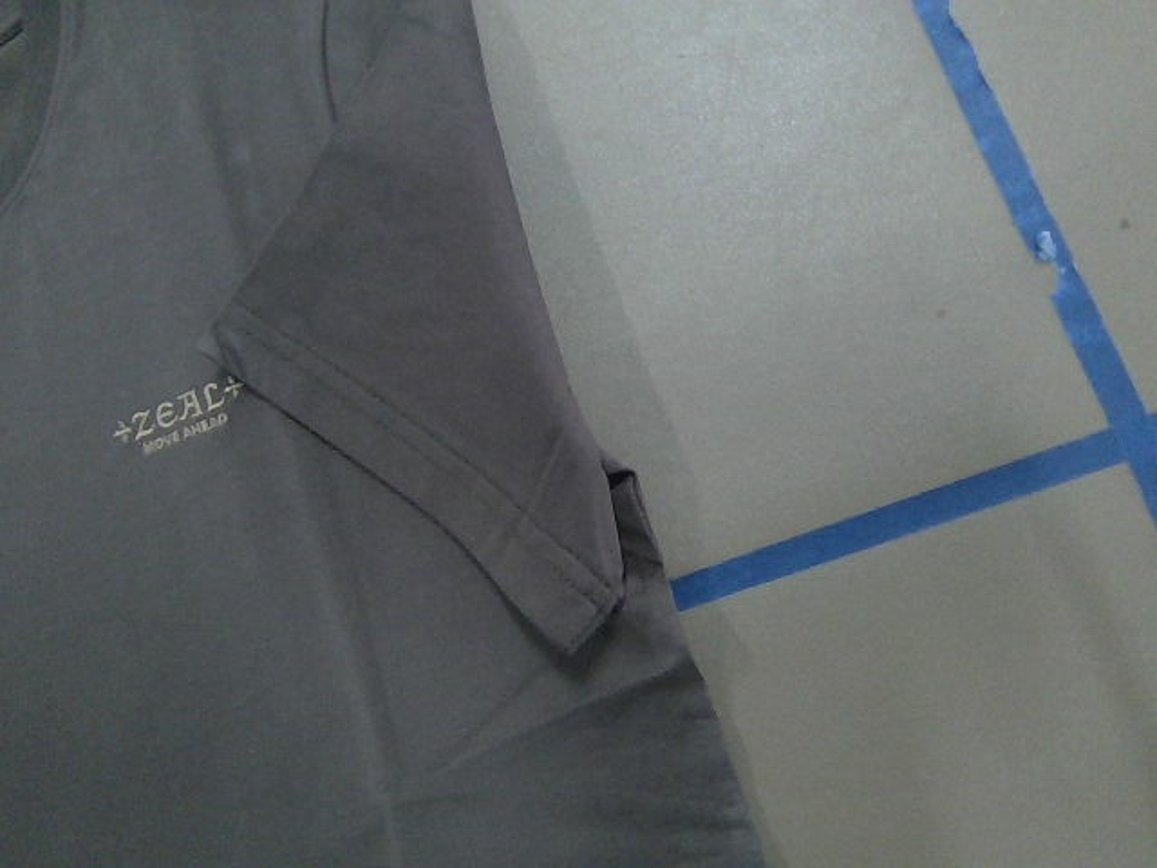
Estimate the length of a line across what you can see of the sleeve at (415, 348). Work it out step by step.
Physical span ≈ 10.6 cm
Edges: (259, 395), (546, 309)
Apparent span = √((546 - 259)² + (395 - 309)²) = 300 px
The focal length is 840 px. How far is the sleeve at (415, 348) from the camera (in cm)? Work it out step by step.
Depth = focal length · physical span / apparent span = 840 · 10.6 / 300 = 29.7 cm
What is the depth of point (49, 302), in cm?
31.9
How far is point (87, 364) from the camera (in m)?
0.31
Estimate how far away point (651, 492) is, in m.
0.26
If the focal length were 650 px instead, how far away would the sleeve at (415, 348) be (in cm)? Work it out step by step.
Depth = focal length · physical span / apparent span = 650 · 10.6 / 300 = 23.0 cm
